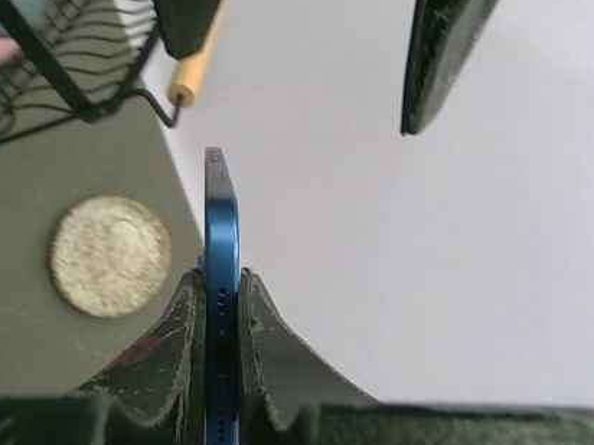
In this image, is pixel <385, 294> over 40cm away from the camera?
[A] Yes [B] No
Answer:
A
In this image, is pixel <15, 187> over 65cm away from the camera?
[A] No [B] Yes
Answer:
A
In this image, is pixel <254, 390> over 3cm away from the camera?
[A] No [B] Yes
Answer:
B
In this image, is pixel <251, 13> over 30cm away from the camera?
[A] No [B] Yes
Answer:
B
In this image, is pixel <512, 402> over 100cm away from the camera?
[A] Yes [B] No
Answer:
B
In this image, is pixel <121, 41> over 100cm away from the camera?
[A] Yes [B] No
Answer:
B
